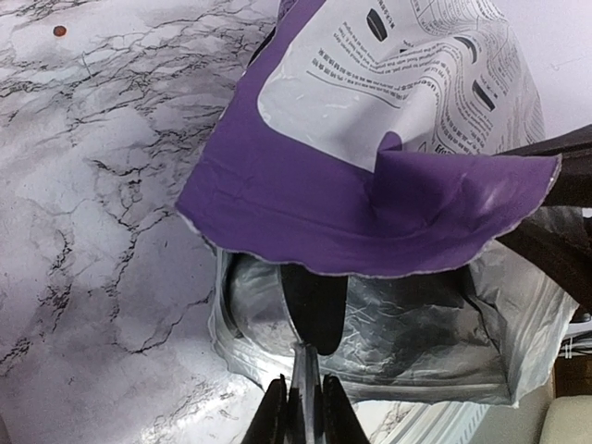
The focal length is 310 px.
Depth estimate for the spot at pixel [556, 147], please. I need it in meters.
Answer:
Around 0.066 meters.
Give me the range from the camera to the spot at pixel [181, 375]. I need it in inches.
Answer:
It's about 5.5 inches away.
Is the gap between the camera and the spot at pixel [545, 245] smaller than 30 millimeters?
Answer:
no
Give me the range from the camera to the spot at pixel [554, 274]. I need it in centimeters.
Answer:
7.6 centimeters or so.
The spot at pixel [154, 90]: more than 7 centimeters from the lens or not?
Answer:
yes
